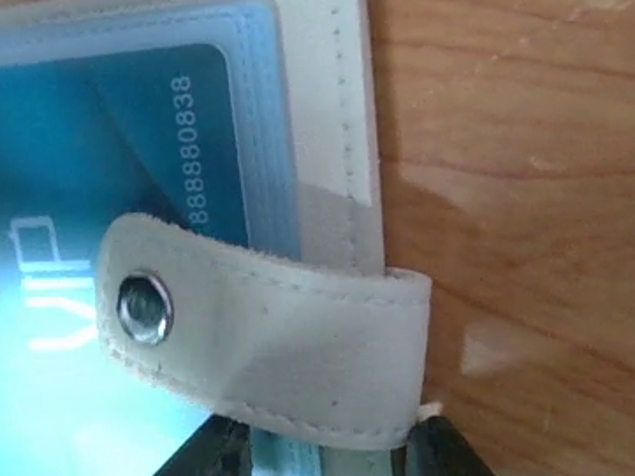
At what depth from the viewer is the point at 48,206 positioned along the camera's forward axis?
0.097 m

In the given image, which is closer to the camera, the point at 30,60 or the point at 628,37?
the point at 628,37

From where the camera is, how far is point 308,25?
0.086 meters

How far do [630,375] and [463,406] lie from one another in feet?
0.072

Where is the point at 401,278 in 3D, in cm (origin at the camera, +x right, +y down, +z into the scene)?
(1.0, 0.5, 8.5)

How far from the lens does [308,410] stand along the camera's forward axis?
85mm

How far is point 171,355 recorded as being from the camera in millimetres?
90

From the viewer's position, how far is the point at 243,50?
8.7 centimetres

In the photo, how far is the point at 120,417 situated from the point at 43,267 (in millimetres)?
25

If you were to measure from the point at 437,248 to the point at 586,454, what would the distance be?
0.105 feet

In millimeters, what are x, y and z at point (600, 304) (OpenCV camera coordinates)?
(34, 8, 82)

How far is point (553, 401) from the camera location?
0.289 feet

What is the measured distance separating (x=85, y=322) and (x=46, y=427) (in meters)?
0.021

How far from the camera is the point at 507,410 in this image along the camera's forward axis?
91mm

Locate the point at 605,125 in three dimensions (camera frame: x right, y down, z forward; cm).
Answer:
(3.3, -1.3, 7.8)

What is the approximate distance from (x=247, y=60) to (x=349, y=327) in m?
0.036

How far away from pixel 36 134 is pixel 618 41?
0.249 feet

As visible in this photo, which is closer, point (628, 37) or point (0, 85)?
point (628, 37)

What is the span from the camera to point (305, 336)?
0.272 feet

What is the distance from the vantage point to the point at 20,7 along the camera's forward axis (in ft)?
0.367

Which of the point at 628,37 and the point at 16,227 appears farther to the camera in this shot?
the point at 16,227
